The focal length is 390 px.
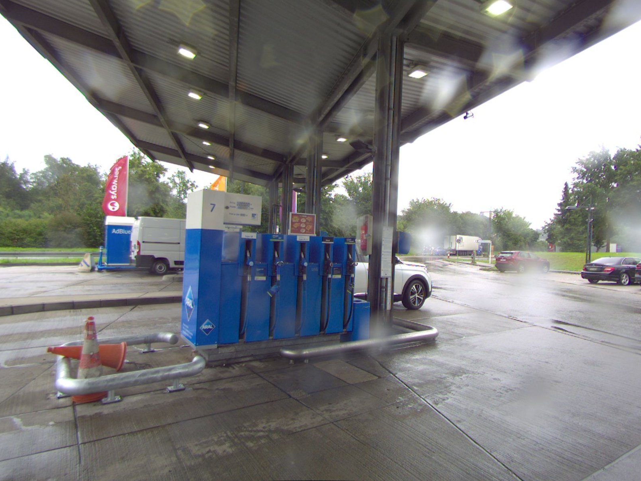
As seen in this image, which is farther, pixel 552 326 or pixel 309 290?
pixel 552 326

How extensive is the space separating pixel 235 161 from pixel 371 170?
16.7 m

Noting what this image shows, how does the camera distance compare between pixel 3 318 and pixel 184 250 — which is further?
pixel 3 318

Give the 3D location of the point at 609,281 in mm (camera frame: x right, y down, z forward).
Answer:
(14466, 1988, 19924)

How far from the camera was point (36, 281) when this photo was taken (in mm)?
12652

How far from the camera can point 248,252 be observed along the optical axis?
4.91 meters

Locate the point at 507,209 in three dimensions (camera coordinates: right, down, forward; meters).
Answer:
(36.73, -5.90, 77.91)

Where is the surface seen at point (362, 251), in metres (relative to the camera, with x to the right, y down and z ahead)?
(0.67, 0.17, 6.29)

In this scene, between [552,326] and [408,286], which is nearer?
[552,326]

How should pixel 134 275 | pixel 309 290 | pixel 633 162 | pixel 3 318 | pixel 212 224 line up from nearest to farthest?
pixel 212 224 < pixel 309 290 < pixel 3 318 < pixel 134 275 < pixel 633 162

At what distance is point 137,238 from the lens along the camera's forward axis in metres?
16.6

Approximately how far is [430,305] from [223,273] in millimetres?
6178

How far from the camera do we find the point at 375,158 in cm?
639

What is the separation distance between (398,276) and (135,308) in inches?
228

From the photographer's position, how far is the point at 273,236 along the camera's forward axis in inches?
199

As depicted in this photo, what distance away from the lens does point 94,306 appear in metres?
8.18

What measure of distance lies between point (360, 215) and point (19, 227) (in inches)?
1647

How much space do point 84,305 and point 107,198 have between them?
1992 cm

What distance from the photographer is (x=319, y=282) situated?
18.3 feet

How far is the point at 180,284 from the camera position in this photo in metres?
4.96

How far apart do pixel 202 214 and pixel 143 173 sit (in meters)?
39.6

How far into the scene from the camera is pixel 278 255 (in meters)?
5.11

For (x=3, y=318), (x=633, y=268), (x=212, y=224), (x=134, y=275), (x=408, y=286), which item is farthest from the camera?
(x=633, y=268)
